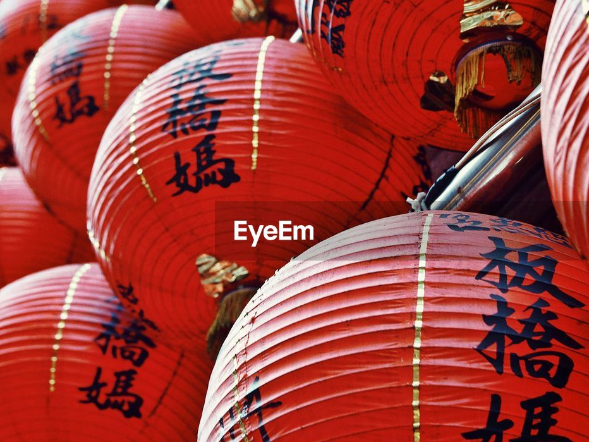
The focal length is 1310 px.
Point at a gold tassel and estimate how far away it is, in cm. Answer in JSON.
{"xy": [227, 318], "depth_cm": 127.0}
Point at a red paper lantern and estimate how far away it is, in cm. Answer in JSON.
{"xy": [448, 377], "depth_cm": 92.4}
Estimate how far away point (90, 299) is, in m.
1.490
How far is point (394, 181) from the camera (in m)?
1.266
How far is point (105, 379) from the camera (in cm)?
142.7
